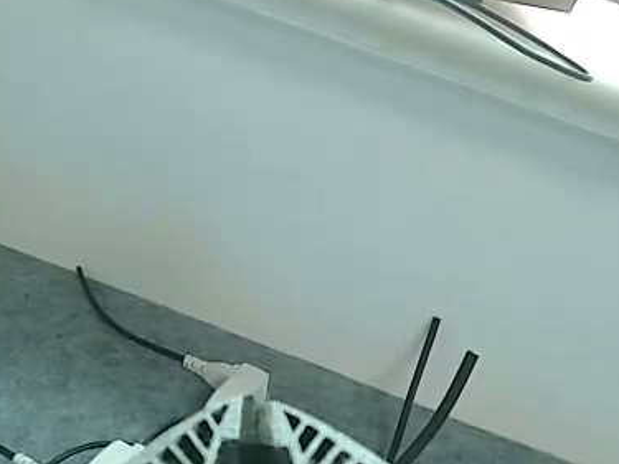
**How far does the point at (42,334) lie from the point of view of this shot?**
50.5 cm.

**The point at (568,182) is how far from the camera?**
41.8 cm.

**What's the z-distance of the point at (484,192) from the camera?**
43.6 cm.

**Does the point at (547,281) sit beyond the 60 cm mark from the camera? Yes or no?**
No.

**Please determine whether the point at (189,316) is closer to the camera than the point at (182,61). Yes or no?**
No.

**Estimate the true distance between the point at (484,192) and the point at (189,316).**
24.1 cm.

